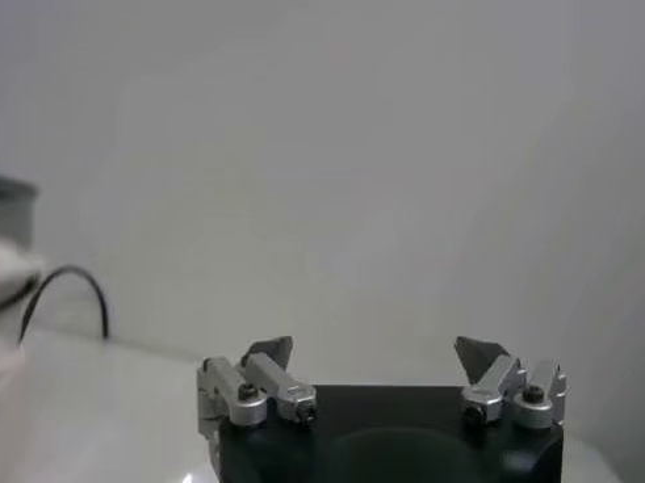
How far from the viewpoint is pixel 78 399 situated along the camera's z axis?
1.515 ft

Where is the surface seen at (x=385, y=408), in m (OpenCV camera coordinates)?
(0.022, 0.059, 0.149)

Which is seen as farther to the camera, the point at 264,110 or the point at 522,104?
the point at 264,110

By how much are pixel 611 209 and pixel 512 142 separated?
0.434 feet

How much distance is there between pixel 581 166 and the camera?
1.469ft

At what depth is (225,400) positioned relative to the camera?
5.91 inches

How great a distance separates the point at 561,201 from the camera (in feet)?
1.500

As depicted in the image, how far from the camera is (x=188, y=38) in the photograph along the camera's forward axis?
20.56 inches

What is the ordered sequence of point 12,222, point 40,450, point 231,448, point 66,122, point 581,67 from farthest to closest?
point 66,122 > point 581,67 > point 40,450 > point 12,222 > point 231,448

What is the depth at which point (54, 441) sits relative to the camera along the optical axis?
0.394 meters

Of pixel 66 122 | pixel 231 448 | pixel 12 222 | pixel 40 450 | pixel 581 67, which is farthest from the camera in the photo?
pixel 66 122

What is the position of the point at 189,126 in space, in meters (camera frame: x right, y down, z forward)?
(-0.160, -0.140, 0.536)

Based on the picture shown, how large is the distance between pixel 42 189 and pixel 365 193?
1.417ft

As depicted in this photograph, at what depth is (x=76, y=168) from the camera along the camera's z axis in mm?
581

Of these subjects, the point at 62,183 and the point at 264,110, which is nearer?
the point at 264,110

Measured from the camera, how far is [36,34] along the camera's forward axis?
1.874ft

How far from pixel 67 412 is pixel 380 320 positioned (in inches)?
13.23

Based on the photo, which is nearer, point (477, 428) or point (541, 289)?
point (477, 428)

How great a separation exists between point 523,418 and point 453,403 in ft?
0.078

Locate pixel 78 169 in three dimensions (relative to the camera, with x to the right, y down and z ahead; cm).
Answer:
(-31.5, -9.3, 58.0)

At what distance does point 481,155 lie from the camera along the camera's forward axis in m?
0.466

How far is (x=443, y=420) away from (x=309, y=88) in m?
0.429

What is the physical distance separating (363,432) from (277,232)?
402 mm
